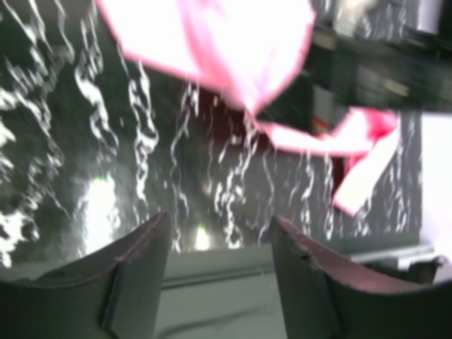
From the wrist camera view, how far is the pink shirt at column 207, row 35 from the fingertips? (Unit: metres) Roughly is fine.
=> 0.32 m.
